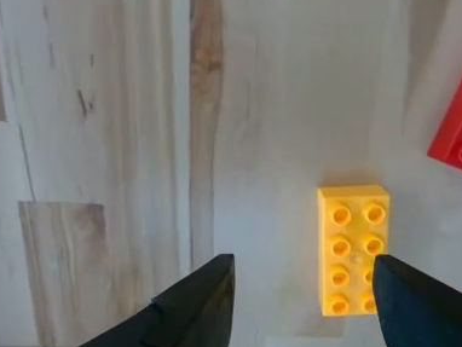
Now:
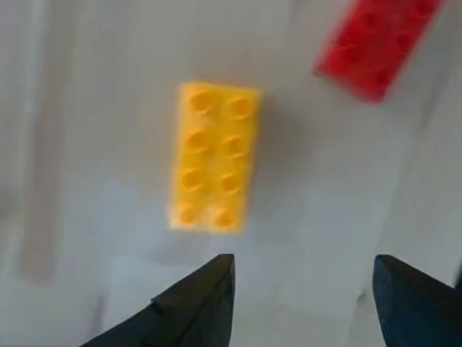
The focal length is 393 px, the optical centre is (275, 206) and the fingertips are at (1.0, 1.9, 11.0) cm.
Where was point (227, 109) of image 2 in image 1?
[364, 218]
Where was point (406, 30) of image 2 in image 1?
out of view
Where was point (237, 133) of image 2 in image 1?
[374, 236]
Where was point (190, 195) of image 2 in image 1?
[339, 289]
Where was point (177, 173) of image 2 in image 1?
[324, 271]
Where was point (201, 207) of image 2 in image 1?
[349, 297]
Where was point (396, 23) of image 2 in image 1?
out of view
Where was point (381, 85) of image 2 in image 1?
out of view
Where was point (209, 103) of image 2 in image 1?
[347, 216]
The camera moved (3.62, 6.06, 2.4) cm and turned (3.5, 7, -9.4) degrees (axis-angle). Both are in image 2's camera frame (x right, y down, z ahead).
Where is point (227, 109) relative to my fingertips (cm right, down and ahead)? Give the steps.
Match in image 1: (364, 218)
Lens distortion: small
Corrected for the turn = (364, 218) rotated by (-3.5, -7, 9.4) degrees = (310, 252)
Shift in y = 252 - 109 = 143 px
Pixels from centre = 252 - 206 = 46 px
Depth = (focal length · move down - pixels from centre · move ahead) / shift = (393 · 6.06 - 46 · 2.4) / 143 = (2381.58 - 110.4) / 143 = 2271.18 / 143 = 15.9 cm
Right of the camera = (x - centre x) · depth / focal length = (227 - 275) · 15.9 / 393 = -1.9 cm
Down from the camera = (y - centre y) · depth / focal length = (109 - 206) · 15.9 / 393 = -3.9 cm
From the fingertips = (right, down, depth) - fingertips = (-1.9, -3.9, 15.9) - (1.0, 1.9, 11.0) = (-2.9, -5.8, 4.9) cm
Between the fingers? no
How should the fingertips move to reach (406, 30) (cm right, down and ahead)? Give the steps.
Match in image 1: out of view, so can't triangulate
Depth ≈ 15.8 cm
Right of the camera = (x - centre x) · depth / focal length = (406 - 275) · 15.8 / 393 = 5.3 cm
Down from the camera = (y - centre y) · depth / focal length = (30 - 206) · 15.8 / 393 = -7.1 cm
From the fingertips = (right, down, depth) - fingertips = (5.3, -7.1, 15.8) - (1.0, 1.9, 11.0) = (4.3, -9.0, 4.8) cm
Between the fingers? no
